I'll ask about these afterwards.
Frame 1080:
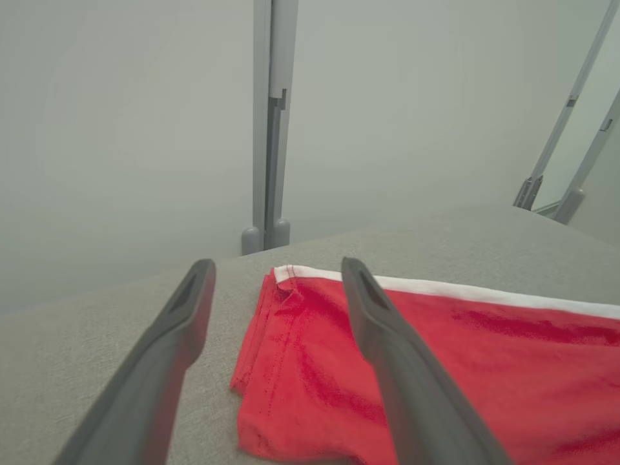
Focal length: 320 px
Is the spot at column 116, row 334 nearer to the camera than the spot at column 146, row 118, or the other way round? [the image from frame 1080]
The spot at column 116, row 334.
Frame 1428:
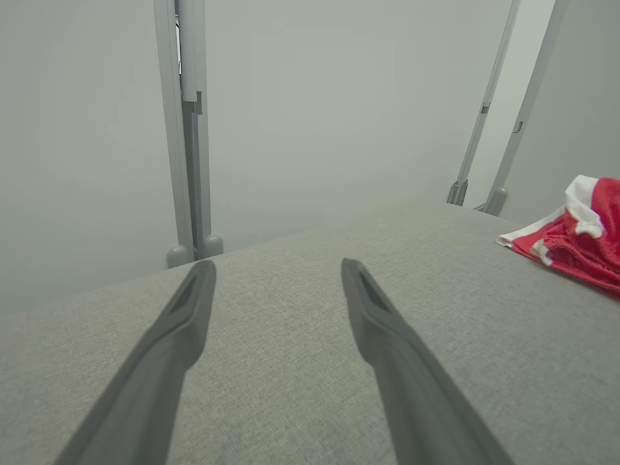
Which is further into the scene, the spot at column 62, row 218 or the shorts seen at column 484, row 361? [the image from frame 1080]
The spot at column 62, row 218.
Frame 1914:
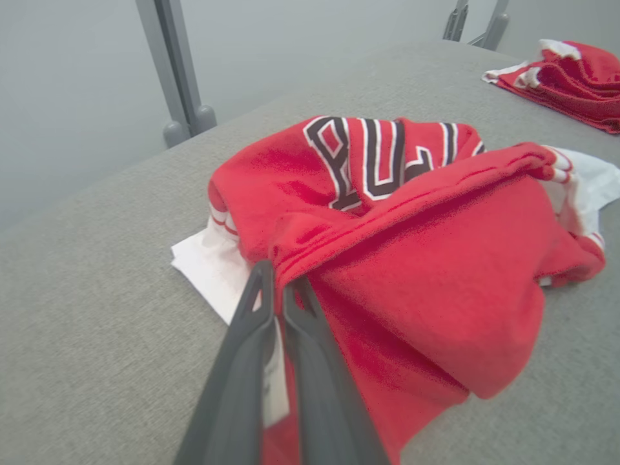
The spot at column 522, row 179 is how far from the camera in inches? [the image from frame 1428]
Approx. 46.3 inches.
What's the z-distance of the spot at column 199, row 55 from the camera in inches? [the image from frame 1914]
Approx. 21.8 inches.
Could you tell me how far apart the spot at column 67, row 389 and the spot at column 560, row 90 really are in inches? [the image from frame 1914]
Approx. 21.1 inches.
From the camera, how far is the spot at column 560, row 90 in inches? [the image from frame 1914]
Approx. 15.0 inches.
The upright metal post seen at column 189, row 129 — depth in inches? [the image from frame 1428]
Approx. 20.4 inches.
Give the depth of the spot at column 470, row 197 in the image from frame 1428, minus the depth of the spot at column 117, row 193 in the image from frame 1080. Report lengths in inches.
32.2 inches.
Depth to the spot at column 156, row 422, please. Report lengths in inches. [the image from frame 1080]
Approx. 2.3 inches.
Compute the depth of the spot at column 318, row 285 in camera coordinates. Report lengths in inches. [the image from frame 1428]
Approx. 11.4 inches.
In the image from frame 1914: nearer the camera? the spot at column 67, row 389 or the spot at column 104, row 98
The spot at column 67, row 389.
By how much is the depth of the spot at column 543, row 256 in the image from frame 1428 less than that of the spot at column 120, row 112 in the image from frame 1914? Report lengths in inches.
4.9 inches.
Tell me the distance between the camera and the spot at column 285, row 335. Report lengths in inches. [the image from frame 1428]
Approx. 8.8 inches.
